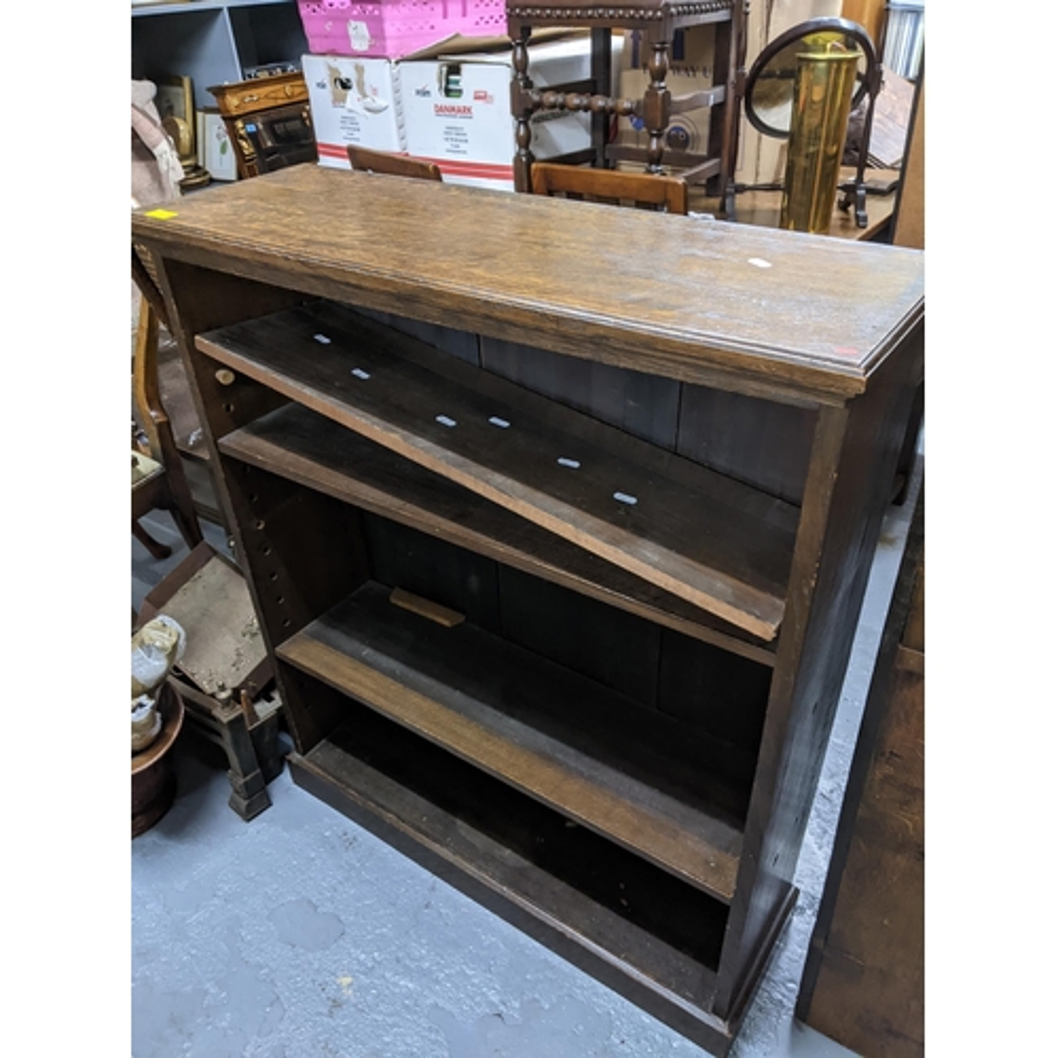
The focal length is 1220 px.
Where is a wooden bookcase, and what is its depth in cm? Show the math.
Pixel: (553, 534)
Endpoints: (375, 178), (762, 965)
Size in the image = √((762 − 375)² + (965 − 178)²) = 877 px
Real size ≈ 111.7 cm
Distance = focal length × real size ÷ size in the image = 1220 × 111.7 ÷ 877 = 155.4 cm
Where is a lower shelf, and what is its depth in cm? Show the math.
Pixel: (540, 731)
Endpoints: (316, 621), (739, 836)
Size in the image = √((739 − 316)² + (836 − 621)²) = 475 px
Real size ≈ 67.6 cm
Distance = focal length × real size ÷ size in the image = 1220 × 67.6 ÷ 475 = 173.6 cm
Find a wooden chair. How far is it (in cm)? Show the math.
Pixel: (157, 432)
Endpoints: (134, 250), (166, 557)
Size in the image = √((166 − 134)² + (557 − 250)²) = 309 px
Real size ≈ 57.0 cm
Distance = focal length × real size ÷ size in the image = 1220 × 57.0 ÷ 309 = 225.0 cm
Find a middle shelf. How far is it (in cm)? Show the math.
Pixel: (532, 460)
Endpoints: (197, 337), (786, 578)
Size in the image = √((786 − 197)² + (578 − 337)²) = 636 px
Real size ≈ 74.7 cm
Distance = focal length × real size ÷ size in the image = 1220 × 74.7 ÷ 636 = 143.3 cm
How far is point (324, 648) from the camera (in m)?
1.906
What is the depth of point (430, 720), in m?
1.774
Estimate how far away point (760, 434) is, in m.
1.390
